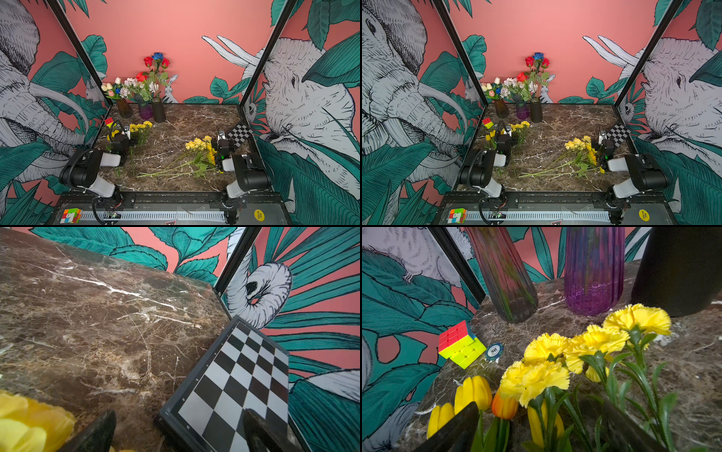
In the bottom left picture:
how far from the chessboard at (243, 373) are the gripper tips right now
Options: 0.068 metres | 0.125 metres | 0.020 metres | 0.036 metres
0.125 metres

